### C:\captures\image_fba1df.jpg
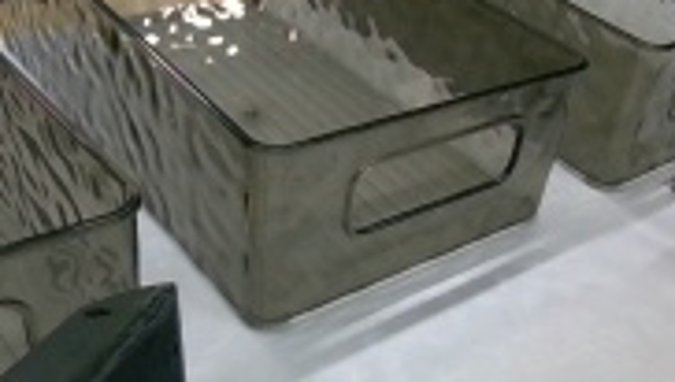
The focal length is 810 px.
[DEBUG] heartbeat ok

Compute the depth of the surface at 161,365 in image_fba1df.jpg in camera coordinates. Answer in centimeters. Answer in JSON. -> {"estimate_cm": 8.9}
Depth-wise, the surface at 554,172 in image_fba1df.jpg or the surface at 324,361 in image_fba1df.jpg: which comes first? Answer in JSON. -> {"estimate": "surface at 324,361 in image_fba1df.jpg"}
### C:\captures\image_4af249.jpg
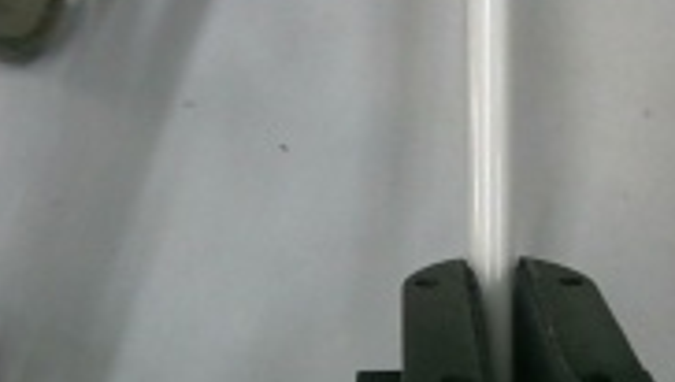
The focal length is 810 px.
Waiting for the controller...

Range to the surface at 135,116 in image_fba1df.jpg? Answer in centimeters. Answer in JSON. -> {"estimate_cm": 31.9}
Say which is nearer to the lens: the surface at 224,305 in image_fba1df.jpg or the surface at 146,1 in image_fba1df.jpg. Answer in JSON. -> {"estimate": "surface at 224,305 in image_fba1df.jpg"}
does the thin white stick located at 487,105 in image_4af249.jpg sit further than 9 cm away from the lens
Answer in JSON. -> {"estimate": true}
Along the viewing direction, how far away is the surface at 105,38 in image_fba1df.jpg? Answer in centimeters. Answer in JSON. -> {"estimate_cm": 32.2}
